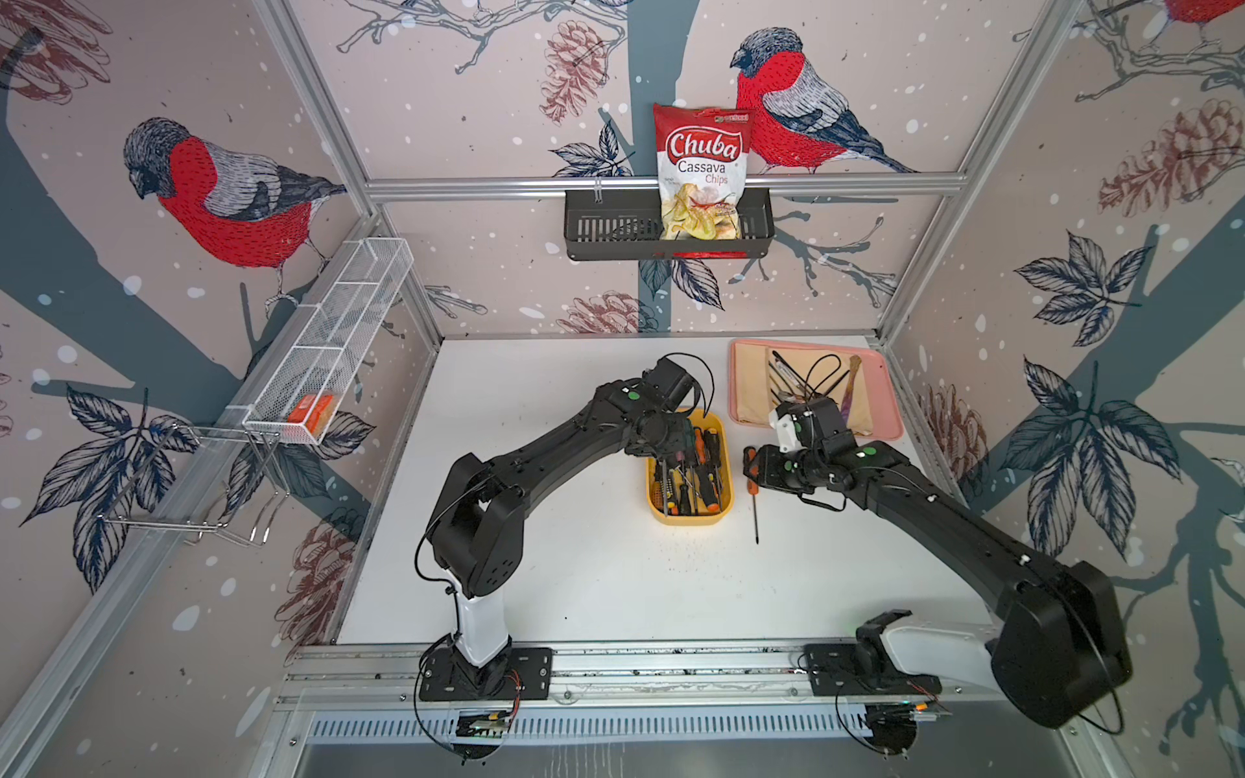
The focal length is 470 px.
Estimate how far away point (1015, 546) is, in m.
0.464
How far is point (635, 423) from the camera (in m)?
0.606
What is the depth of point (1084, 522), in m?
0.727
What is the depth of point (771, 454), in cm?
75.2
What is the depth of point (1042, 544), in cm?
80.8
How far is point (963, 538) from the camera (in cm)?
47.9
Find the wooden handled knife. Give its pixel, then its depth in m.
(856, 360), 1.167 m
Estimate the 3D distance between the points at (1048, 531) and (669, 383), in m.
0.704
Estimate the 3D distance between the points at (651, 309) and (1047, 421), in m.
0.829
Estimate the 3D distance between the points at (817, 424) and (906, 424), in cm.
54.6
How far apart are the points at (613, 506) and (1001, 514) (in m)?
0.744
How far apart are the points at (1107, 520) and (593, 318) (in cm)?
104.2
